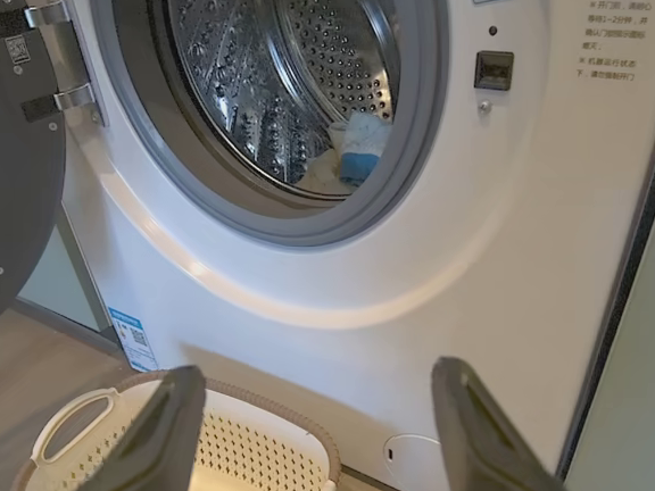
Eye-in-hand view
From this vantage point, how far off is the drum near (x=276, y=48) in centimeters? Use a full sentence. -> Along the camera's viewing axis, the drum near (x=276, y=48) is 70.2 cm out.
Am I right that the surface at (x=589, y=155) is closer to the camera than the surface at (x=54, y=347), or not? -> yep
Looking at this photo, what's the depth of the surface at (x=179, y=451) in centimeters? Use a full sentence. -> The surface at (x=179, y=451) has a depth from the camera of 8.2 cm.
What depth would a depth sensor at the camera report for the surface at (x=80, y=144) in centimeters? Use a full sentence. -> From the lens, the surface at (x=80, y=144) is about 59.2 cm away.
